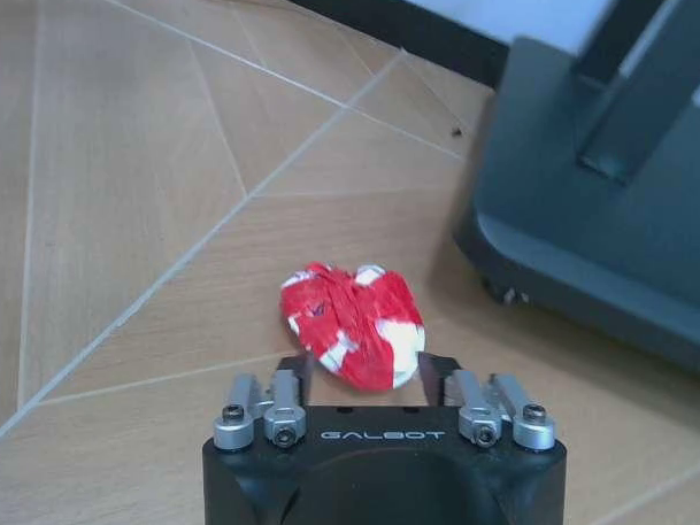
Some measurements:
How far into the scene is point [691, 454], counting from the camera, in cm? 28.7
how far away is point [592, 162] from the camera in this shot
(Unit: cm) 32.2
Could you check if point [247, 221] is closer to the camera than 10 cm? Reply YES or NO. NO
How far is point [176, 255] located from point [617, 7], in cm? 45.1
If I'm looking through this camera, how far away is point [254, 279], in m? 0.293
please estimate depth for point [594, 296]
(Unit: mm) 245
